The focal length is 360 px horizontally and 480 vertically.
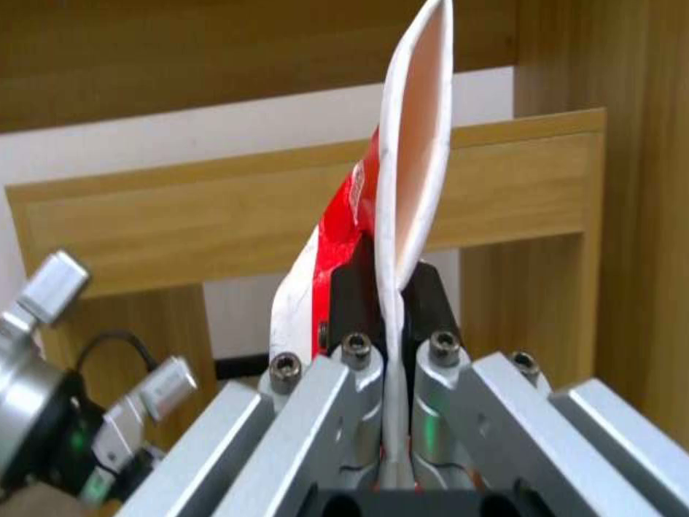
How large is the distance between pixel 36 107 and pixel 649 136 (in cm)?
94.3

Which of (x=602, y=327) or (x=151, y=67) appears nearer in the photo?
(x=602, y=327)

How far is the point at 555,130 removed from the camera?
33.9 centimetres

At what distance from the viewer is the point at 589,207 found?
352 millimetres

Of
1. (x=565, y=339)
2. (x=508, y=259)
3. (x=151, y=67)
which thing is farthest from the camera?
(x=151, y=67)

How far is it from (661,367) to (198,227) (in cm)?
49.8

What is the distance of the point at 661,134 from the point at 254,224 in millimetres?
411

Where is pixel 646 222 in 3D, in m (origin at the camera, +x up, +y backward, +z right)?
(0.029, -0.382, 0.328)

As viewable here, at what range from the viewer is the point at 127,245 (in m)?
0.341

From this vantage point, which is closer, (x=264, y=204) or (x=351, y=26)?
(x=264, y=204)

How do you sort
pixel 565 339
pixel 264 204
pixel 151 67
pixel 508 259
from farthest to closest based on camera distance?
1. pixel 151 67
2. pixel 508 259
3. pixel 565 339
4. pixel 264 204

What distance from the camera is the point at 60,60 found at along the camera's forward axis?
64.0 centimetres

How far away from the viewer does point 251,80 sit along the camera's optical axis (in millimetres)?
648

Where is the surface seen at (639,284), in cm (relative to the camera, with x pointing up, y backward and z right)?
(-2.2, -40.0, 33.5)

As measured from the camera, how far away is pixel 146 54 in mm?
636

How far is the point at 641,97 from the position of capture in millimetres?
374

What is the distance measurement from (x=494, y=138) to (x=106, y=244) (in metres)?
0.380

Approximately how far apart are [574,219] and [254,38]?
0.549 metres

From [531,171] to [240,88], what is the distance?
51.3 cm

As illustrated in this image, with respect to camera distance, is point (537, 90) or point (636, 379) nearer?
point (636, 379)

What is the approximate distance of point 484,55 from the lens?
2.173ft

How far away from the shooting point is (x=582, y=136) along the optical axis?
0.341 meters

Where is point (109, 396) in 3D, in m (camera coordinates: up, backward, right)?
(-0.134, -0.459, -0.305)
